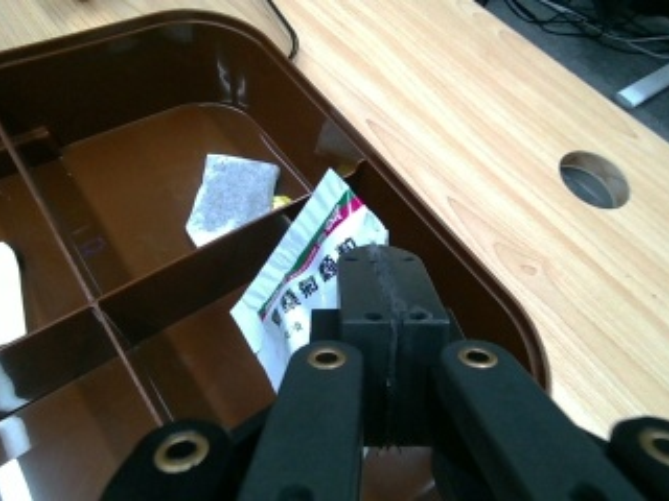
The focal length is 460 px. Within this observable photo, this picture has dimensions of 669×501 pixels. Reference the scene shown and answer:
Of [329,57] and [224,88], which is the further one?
[329,57]

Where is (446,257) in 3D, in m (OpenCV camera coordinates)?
(0.046, 0.003, 0.188)

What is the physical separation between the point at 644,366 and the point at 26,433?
0.956 feet

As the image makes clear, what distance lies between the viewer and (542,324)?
24.1cm

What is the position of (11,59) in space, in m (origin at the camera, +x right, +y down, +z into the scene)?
(-0.143, -0.085, 0.200)

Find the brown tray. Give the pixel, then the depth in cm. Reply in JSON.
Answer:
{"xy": [241, 63], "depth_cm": 25.1}

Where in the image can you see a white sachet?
(308, 276)

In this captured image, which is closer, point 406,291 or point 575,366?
point 406,291

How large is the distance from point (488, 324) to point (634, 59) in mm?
1900

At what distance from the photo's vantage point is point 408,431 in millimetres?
79

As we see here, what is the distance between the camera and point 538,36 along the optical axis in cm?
160.3

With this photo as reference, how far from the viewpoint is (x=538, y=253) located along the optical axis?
264mm

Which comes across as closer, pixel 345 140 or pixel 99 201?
pixel 345 140

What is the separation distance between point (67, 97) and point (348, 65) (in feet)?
0.594

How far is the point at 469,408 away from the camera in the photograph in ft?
0.197

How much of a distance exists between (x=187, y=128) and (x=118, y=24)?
0.209 feet

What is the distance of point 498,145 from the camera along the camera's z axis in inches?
12.02

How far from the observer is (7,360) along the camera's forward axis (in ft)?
0.495

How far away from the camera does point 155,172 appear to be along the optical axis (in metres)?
0.247
